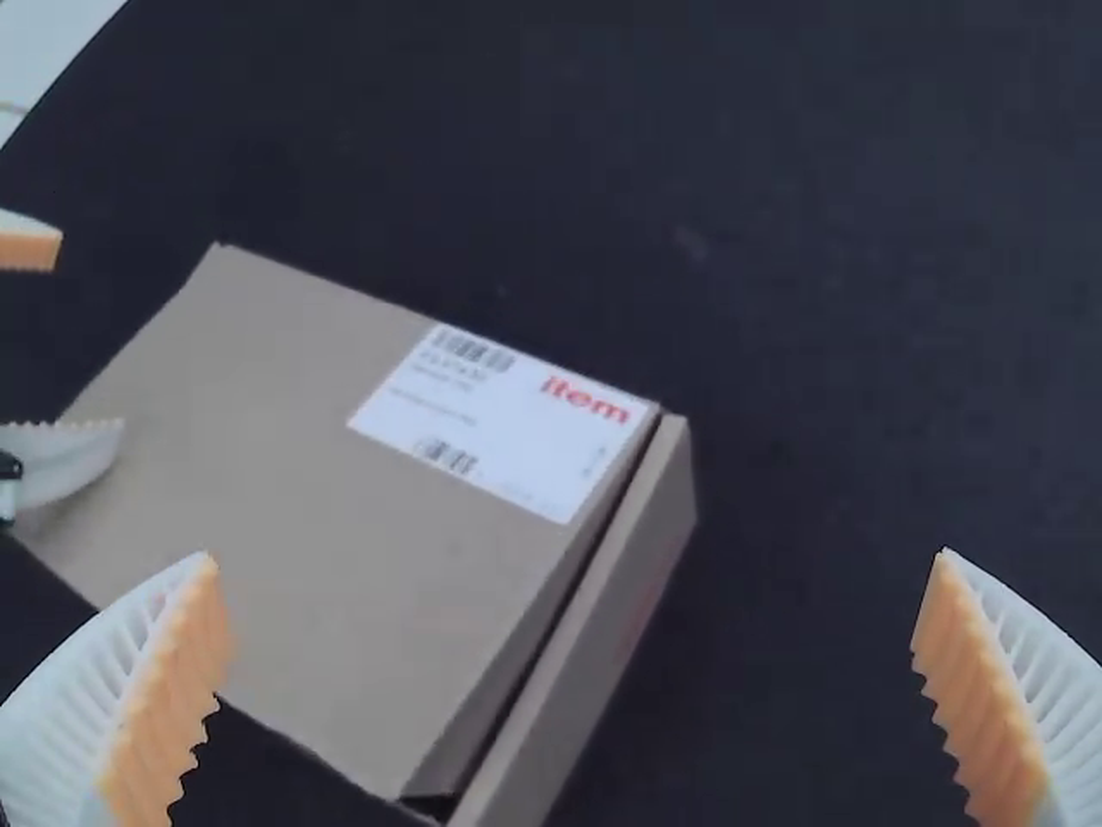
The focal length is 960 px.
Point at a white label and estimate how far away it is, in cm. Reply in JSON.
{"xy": [526, 429], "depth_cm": 25.8}
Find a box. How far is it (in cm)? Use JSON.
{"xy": [445, 521], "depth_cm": 25.1}
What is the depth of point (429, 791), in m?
0.23
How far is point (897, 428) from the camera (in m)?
0.34
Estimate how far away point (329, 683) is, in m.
0.24
